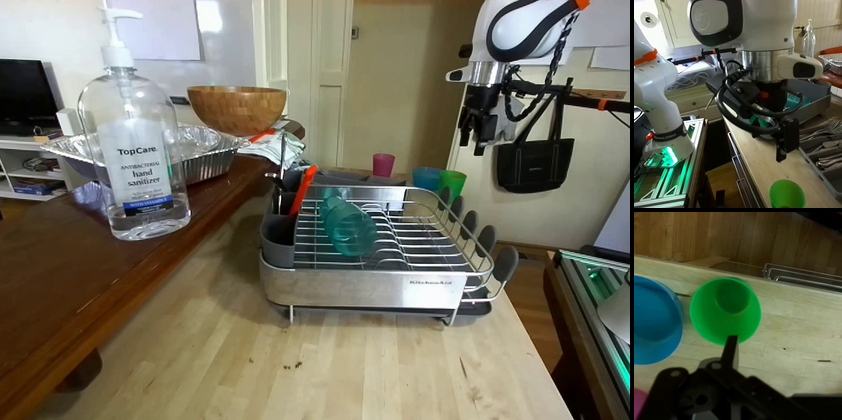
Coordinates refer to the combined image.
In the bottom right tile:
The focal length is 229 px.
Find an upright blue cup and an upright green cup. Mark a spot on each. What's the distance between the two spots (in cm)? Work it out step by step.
Upright blue cup: pixel (634, 320), depth ≈ 33.3 cm
Upright green cup: pixel (724, 308), depth ≈ 32.8 cm
Difference in the image plane ≈ 13.3 cm
Depth difference = 33.3 - 32.8 = 0.5 cm
Distance = √(difference in the image plane² + depth difference²) = √(13.3² + 0.5²) = 13.3 cm
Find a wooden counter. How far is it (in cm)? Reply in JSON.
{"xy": [819, 311], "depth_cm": 33.2}
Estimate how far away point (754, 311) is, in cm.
26.7
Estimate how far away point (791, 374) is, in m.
0.363
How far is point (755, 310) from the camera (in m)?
0.267
